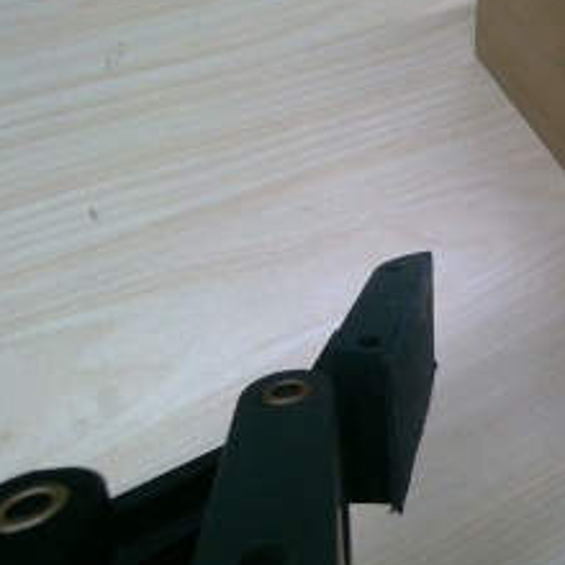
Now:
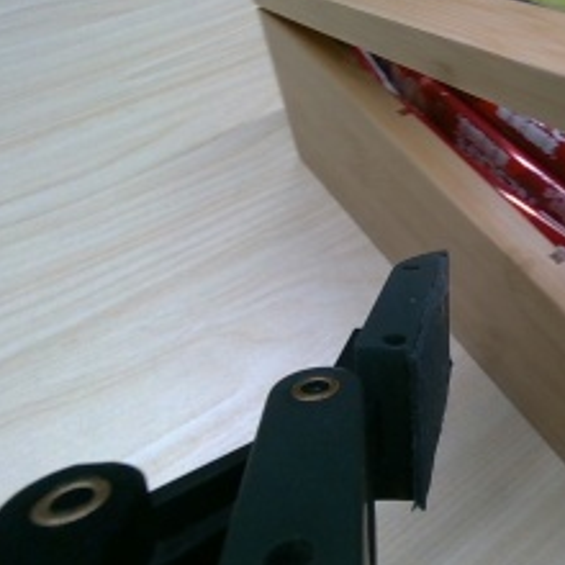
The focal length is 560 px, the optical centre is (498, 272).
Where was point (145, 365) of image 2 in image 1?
[307, 247]
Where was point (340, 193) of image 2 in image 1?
[525, 96]
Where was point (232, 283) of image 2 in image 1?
[401, 176]
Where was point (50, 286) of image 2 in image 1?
[215, 150]
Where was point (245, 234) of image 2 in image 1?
[416, 127]
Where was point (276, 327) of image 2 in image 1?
[446, 230]
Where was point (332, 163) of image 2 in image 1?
[529, 57]
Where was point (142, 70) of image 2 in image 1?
out of view
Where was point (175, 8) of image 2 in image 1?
out of view
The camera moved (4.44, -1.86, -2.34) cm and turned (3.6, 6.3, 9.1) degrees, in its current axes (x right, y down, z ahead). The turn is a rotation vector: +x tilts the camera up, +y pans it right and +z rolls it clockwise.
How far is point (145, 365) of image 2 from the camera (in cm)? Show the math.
Match in image 1: (307, 247)
Lens distortion: small
Without the rotation = (307, 247) rotated by (-3.6, -6.3, -9.1) degrees = (237, 319)
Shift in x = 237 - 145 = 92 px
Pixels from centre = 237 - 498 = -261 px
Depth = (focal length * move right - pixels from centre * move ahead) / shift = (560 * 4.44 - (-261) * (-2.34)) / 92 = (2486.4 - 610.74) / 92 = 1875.66 / 92 = 20.4 cm
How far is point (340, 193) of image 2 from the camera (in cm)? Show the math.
Match in image 1: (525, 96)
Lens distortion: small
Without the rotation = (525, 96) rotated by (-3.6, -6.3, -9.1) degrees = (439, 136)
Shift in x = 439 - 340 = 99 px
Pixels from centre = 439 - 498 = -59 px
Depth = (focal length * move right - pixels from centre * move ahead) / shift = (560 * 4.44 - (-59) * (-2.34)) / 99 = (2486.4 - 138.06) / 99 = 2348.34 / 99 = 23.7 cm
